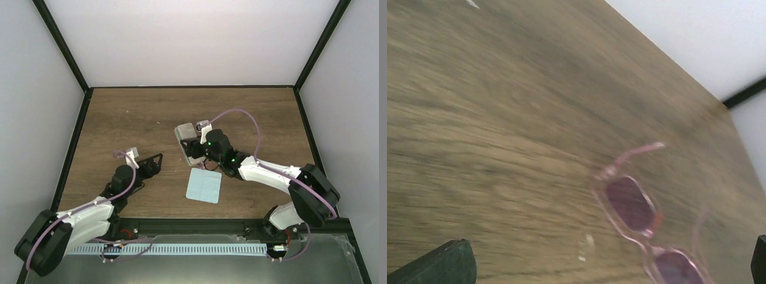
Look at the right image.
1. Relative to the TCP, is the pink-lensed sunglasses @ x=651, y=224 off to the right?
Yes
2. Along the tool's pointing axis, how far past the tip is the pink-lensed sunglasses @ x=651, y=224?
~17.7 cm
